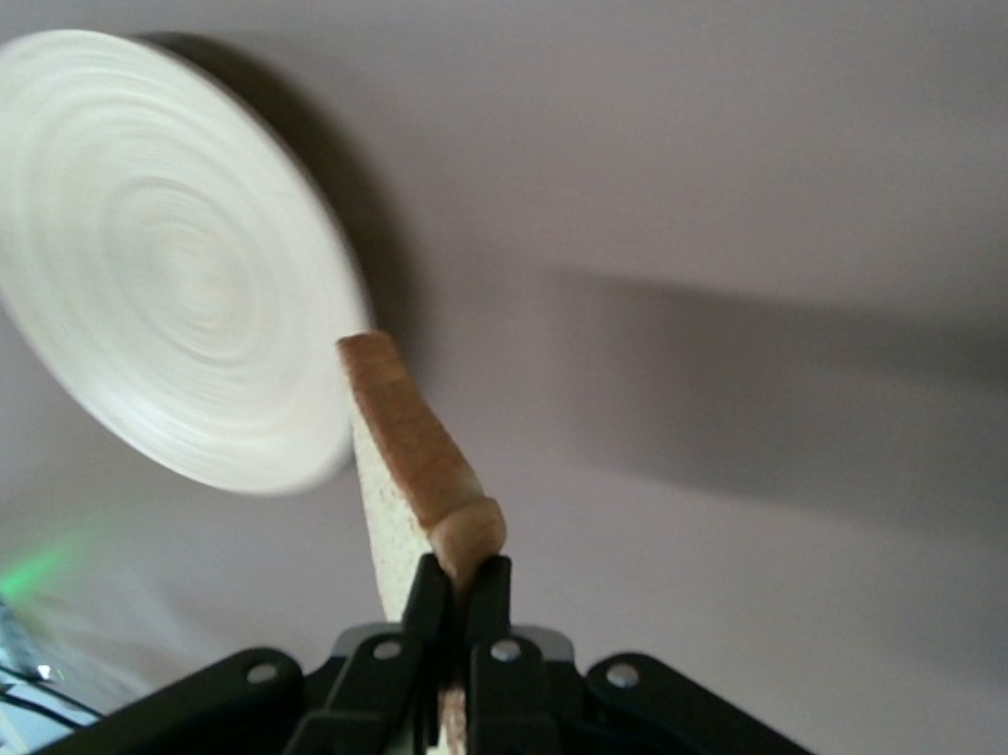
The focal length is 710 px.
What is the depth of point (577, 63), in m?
0.305
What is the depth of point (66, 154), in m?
0.416
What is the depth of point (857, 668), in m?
0.407
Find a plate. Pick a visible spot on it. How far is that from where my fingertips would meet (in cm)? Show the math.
Where the fingertips would meet: pixel (468, 597), depth ~ 16.4 cm
Plate: pixel (147, 337), depth ~ 48.7 cm
Ahead = object depth - fingertip depth = 48.7 - 16.4 = 32.3 cm
Right of the fingertips ~ -24.3 cm
Down from the fingertips ~ -6.1 cm
Distance = sqrt(ahead**2 + right**2 + down**2) = sqrt(32.3**2 + (-24.3)**2 + (-6.1)**2) = 40.9 cm
